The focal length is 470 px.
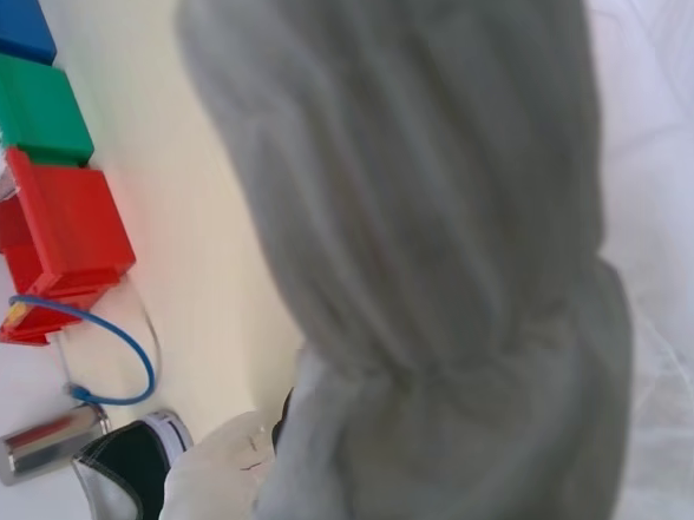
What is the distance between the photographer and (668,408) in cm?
18.0

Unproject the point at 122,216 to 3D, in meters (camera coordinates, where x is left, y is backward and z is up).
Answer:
(0.204, -0.421, 0.040)

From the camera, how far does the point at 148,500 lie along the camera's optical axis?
35.9cm

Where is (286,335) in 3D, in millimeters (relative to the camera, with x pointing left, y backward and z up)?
(40, -306, -50)

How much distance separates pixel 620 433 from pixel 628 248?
7.0cm

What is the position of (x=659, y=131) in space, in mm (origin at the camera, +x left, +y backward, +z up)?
(-117, -171, 49)

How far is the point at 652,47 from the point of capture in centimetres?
16.9

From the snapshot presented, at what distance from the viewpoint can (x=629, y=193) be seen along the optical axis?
0.179 metres

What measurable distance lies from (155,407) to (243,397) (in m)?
0.128

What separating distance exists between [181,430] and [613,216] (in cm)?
35.5

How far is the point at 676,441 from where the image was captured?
0.588 feet

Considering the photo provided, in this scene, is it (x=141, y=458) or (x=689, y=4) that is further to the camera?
(x=141, y=458)

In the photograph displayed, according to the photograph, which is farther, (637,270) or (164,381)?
(164,381)

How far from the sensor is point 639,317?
17.1 cm

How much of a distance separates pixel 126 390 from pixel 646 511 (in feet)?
1.377

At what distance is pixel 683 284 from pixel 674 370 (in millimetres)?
34

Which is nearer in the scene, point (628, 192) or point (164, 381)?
point (628, 192)

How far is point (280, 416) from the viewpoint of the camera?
31.5cm

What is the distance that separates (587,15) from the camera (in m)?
0.175

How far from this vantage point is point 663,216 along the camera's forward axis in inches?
6.84

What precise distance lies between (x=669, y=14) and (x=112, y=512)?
463mm
